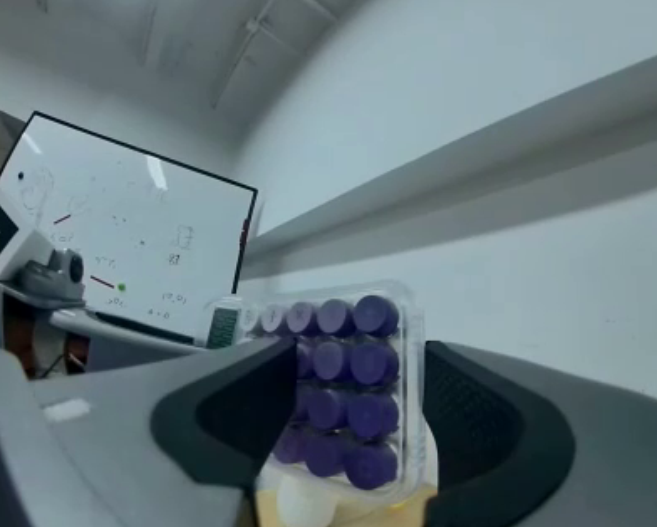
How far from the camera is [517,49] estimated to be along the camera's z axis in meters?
0.30

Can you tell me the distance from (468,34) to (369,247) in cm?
66.6

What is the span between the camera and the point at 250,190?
1181mm

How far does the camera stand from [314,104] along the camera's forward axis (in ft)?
3.46

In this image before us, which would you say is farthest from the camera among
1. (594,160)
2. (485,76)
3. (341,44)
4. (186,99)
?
(186,99)

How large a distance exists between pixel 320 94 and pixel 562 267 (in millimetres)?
1155

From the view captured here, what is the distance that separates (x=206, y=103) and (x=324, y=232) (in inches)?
95.30

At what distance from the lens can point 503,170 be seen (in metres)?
0.46

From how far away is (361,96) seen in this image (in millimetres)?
735

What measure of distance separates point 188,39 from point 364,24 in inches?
74.55

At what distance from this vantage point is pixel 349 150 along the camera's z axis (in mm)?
714

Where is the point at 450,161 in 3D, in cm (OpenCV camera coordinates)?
(26.5, -21.7, 48.0)

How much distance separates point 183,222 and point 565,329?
1.26 meters

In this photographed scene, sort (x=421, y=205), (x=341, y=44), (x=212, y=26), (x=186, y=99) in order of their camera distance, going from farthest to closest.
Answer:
(x=186, y=99) > (x=212, y=26) > (x=341, y=44) > (x=421, y=205)

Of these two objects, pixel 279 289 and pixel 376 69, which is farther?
pixel 279 289

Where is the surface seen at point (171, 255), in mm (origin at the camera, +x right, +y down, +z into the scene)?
(-641, -13, 974)

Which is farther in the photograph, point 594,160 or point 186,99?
point 186,99

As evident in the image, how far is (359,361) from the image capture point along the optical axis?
4.02 inches

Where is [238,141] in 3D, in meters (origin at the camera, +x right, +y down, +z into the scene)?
(-0.998, -1.270, 2.471)

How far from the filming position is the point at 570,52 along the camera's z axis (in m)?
0.22

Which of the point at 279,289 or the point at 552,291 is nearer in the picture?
the point at 552,291

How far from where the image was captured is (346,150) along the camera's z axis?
72.8 cm

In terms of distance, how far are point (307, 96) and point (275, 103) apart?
2.375 feet
